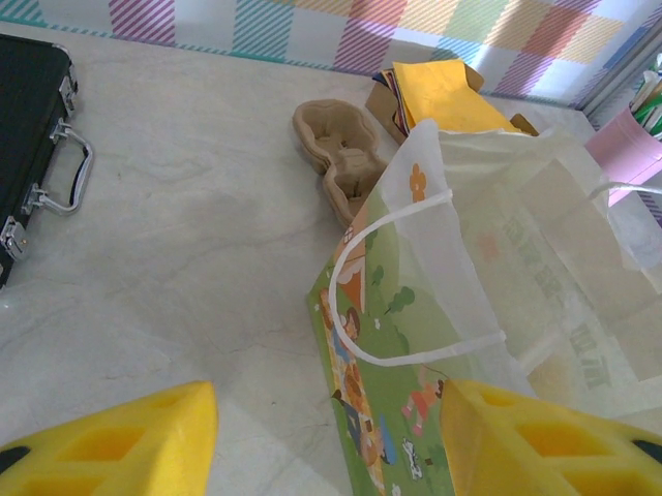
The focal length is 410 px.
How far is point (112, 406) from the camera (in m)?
0.35
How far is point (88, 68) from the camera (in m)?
0.54
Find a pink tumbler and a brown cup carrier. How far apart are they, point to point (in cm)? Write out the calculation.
Pink tumbler: pixel (628, 154), depth ≈ 57.9 cm
Brown cup carrier: pixel (336, 133), depth ≈ 57.6 cm
Difference across the image ≈ 42.2 cm
Depth difference = 57.9 − 57.6 = 0.3 cm
Straight-line distance = √(difference across the image² + depth difference²) = √(42.2² + 0.3²) = 42.2 cm
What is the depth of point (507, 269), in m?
0.34
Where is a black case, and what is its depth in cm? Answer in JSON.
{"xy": [37, 76], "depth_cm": 42.7}
